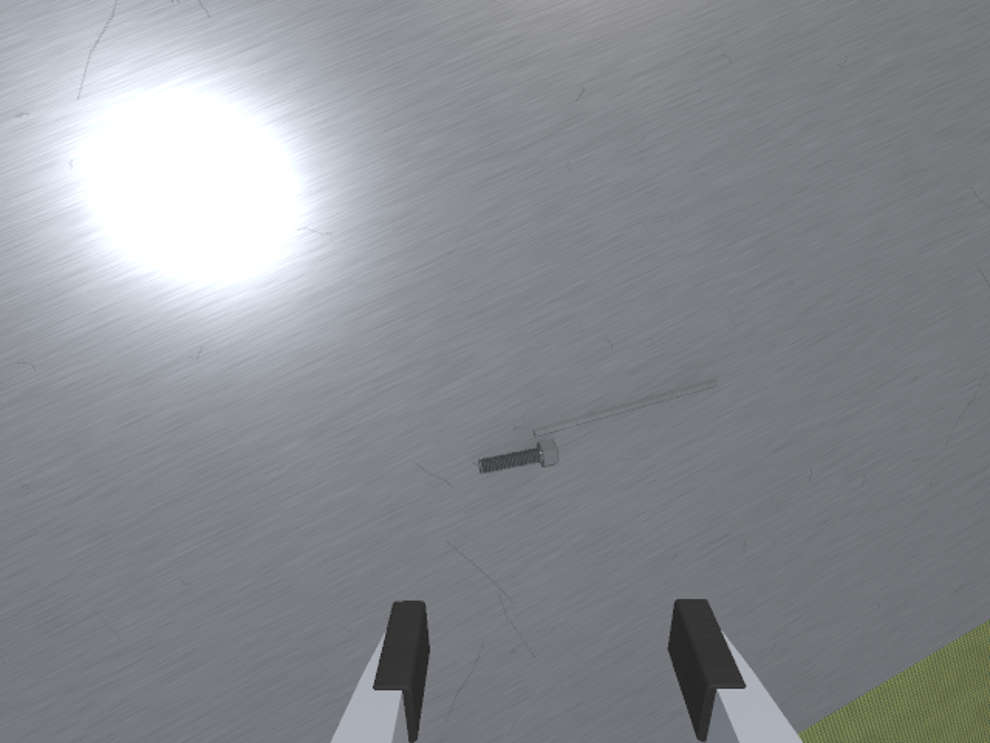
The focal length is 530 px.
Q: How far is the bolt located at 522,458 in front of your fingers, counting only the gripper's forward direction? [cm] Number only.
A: 7.0
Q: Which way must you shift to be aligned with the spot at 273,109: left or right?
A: left
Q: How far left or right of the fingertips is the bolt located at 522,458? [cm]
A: left 0.4
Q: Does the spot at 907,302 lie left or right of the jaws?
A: right
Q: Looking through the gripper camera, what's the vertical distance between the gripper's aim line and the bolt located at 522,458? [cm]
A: up 0.5
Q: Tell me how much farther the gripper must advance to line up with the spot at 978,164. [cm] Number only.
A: 14.0
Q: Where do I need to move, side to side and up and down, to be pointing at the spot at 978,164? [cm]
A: right 18.6; up 10.5
